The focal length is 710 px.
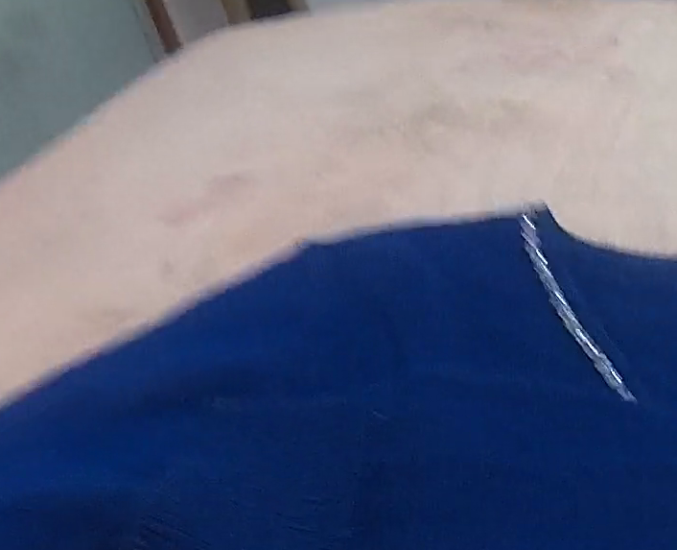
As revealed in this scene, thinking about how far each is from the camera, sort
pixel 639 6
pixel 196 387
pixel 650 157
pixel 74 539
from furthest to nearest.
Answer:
pixel 639 6 > pixel 650 157 > pixel 196 387 > pixel 74 539

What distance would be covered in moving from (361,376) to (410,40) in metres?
0.356

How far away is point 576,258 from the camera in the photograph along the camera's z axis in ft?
0.831

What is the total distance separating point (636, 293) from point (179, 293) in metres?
0.184

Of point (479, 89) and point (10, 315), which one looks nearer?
point (10, 315)

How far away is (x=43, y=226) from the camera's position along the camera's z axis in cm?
40.3

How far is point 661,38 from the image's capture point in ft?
1.395

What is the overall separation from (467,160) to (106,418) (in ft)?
0.667

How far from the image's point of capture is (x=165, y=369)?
0.246m

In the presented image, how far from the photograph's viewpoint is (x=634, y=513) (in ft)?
0.515

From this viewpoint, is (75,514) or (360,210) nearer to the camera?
(75,514)

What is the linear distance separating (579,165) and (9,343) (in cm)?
27.3

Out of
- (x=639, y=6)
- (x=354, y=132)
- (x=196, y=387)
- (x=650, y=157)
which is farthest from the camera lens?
(x=639, y=6)

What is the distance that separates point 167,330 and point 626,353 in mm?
168

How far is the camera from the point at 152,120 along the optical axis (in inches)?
19.73

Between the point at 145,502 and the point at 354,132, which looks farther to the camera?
the point at 354,132

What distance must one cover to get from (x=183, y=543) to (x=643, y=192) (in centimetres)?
23.1

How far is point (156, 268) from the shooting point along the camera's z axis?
0.322 meters

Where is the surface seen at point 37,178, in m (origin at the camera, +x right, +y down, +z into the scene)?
(-0.211, -0.076, 0.478)

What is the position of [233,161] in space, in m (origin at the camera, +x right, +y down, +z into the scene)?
(-0.058, -0.065, 0.399)

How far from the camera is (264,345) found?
0.244 m

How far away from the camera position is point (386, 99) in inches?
16.56

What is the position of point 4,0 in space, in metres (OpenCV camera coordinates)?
(-0.511, -0.464, 0.997)
